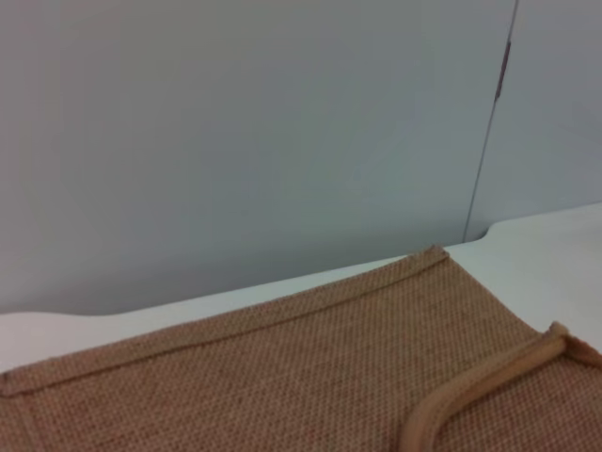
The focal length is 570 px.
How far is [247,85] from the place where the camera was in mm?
357

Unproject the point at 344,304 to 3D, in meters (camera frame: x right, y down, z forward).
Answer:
(0.032, 0.049, 0.367)

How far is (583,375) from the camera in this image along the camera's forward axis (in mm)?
323

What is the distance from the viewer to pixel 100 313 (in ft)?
1.21

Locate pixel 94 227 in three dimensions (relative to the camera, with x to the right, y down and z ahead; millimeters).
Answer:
(-120, -1, 345)

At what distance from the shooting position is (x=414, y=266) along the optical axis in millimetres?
411

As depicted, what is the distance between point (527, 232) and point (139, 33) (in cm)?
36.1

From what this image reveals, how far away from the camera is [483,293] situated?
1.314ft

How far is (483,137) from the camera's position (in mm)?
477

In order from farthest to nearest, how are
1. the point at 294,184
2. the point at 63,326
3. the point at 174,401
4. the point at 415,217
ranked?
the point at 415,217, the point at 294,184, the point at 63,326, the point at 174,401

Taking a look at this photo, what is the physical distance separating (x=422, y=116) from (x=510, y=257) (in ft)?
0.43

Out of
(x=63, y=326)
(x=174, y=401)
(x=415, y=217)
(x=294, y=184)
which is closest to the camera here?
(x=174, y=401)

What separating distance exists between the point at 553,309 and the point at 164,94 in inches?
11.10

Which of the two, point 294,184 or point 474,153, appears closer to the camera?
point 294,184

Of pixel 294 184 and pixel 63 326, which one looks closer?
pixel 63 326

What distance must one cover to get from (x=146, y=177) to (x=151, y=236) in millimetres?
40

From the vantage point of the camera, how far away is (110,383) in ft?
0.94

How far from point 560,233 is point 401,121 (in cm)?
19.2

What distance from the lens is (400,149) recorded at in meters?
0.44

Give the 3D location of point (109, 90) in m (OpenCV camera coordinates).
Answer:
(-0.103, -0.076, 0.320)

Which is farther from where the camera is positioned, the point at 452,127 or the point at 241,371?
the point at 452,127

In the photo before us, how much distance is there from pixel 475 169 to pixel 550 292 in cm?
13.0

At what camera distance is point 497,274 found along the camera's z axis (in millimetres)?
421
